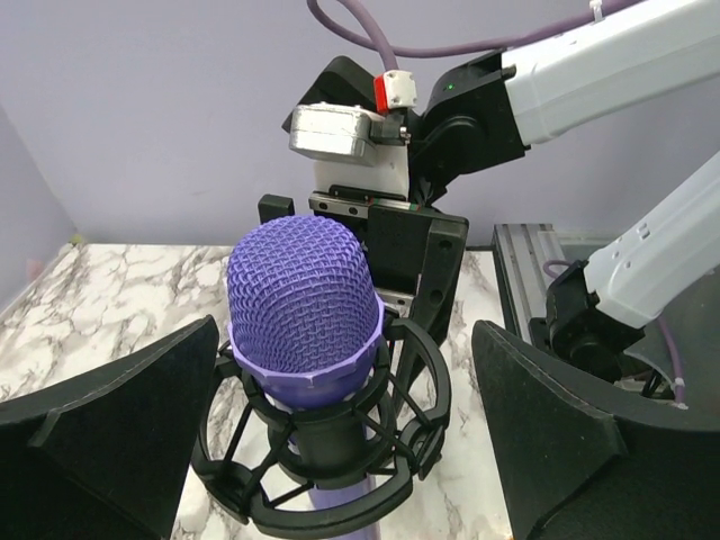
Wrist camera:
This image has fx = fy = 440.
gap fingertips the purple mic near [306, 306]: 3.2 cm.
